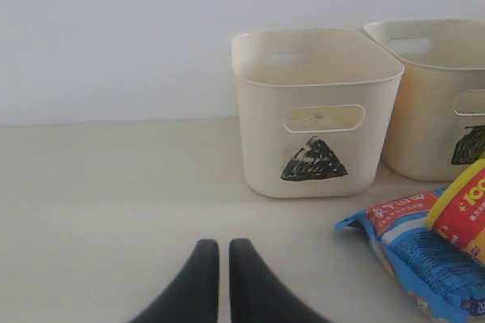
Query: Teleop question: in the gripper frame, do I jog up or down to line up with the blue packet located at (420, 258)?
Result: Down.
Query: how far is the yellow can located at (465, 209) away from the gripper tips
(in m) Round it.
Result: About 0.24 meters.
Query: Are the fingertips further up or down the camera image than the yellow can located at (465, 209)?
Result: Down.
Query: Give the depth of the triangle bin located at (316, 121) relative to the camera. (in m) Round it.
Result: About 0.49 meters.
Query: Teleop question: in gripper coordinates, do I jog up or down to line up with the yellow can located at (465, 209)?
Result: Down.
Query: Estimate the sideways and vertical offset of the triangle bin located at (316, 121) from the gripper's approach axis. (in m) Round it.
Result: 0.11 meters right, 0.04 meters down.
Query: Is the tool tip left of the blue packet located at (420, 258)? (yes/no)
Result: Yes.
